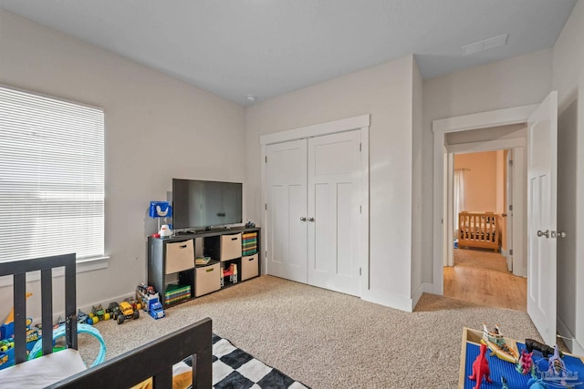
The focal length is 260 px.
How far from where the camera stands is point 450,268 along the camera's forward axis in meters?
4.40

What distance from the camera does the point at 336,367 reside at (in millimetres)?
1774

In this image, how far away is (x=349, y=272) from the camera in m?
3.16

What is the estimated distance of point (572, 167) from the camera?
2.05 meters

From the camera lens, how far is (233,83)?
11.0 ft

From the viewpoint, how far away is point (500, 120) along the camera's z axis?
9.17 feet

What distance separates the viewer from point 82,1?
197 cm

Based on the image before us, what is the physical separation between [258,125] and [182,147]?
1228mm

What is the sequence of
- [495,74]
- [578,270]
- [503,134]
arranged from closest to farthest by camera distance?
1. [578,270]
2. [495,74]
3. [503,134]

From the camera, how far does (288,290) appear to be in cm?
329

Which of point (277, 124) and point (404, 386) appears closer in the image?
point (404, 386)

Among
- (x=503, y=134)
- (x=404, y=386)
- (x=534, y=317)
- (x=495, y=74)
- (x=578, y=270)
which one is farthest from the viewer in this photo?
(x=503, y=134)

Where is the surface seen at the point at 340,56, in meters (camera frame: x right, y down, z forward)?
(0.51, -1.45, 2.76)

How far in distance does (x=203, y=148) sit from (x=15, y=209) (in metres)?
1.91

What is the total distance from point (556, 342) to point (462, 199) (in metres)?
5.51

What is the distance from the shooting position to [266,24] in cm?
223

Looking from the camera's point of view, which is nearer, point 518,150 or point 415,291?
point 415,291

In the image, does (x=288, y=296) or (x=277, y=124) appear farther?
(x=277, y=124)

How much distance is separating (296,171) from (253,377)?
2.46 m

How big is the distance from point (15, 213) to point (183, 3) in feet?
6.99

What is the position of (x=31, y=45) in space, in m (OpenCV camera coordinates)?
(-2.17, -1.25, 2.19)

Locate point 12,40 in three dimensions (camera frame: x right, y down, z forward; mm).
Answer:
(-2230, -1229, 2092)

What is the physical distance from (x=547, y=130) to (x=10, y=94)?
14.0 feet
